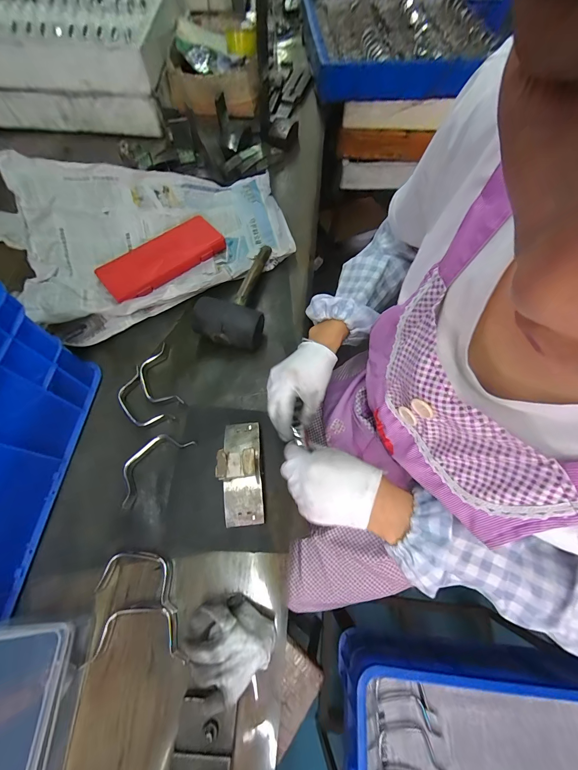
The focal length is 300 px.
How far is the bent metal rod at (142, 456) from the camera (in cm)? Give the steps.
Endpoints: (123, 509), (192, 440)
True span ≈ 14.8 cm
Span in pixels = √((192 - 123)² + (509 - 440)²) = 98 px
Distance = focal length × true span / span in pixels = 300 × 14.8 / 98 = 45.3 cm
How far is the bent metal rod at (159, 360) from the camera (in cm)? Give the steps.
Endpoints: (163, 341), (181, 405)
True span ≈ 11.4 cm
Span in pixels = √((181 - 163)² + (405 - 341)²) = 66 px
Distance = focal length × true span / span in pixels = 300 × 11.4 / 66 = 51.8 cm
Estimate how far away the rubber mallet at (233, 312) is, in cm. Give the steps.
Endpoints: (259, 250), (258, 347)
True span ≈ 18.2 cm
Span in pixels = √((259 - 258)² + (347 - 250)²) = 97 px
Distance = focal length × true span / span in pixels = 300 × 18.2 / 97 = 56.3 cm
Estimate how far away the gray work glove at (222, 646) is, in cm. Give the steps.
Endpoints: (229, 596), (229, 708)
True span ≈ 13.1 cm
Span in pixels = 708 - 596 = 112 px
Distance = focal length × true span / span in pixels = 300 × 13.1 / 112 = 35.1 cm
